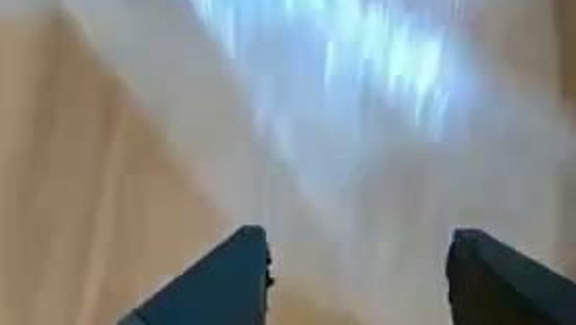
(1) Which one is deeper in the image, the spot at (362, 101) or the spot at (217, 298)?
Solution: The spot at (362, 101).
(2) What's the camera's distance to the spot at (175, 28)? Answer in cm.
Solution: Roughly 23.0 cm.
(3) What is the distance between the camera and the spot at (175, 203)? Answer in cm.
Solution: Roughly 22.3 cm.
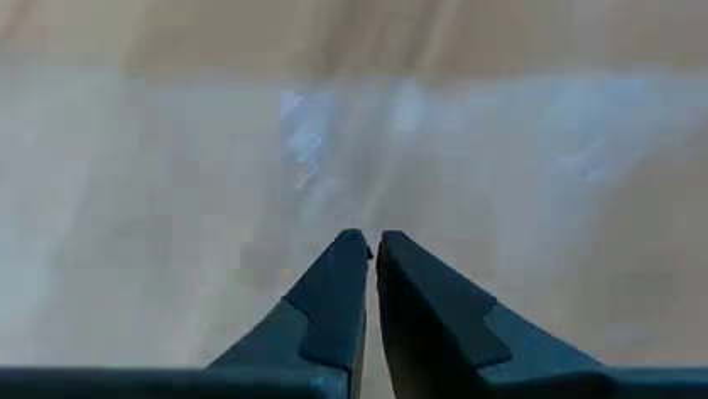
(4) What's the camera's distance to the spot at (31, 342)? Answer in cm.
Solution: Roughly 13.9 cm.
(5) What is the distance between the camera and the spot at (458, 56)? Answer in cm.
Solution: Roughly 13.8 cm.
